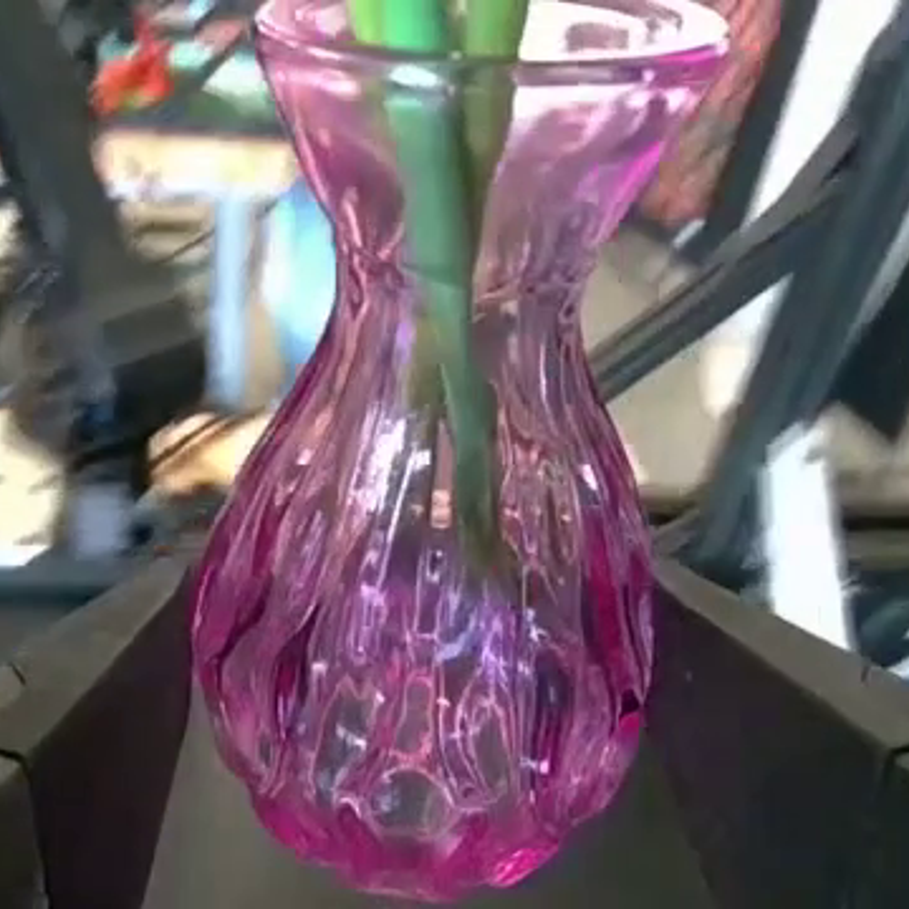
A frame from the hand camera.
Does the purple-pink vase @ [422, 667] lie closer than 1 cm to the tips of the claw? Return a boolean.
false
